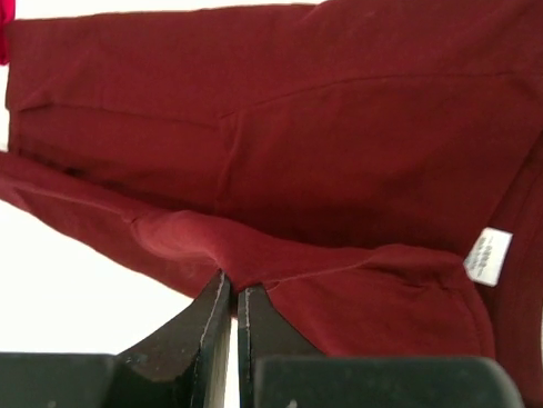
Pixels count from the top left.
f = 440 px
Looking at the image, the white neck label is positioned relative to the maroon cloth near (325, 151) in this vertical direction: down.
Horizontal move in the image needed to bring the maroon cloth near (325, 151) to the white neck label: right.
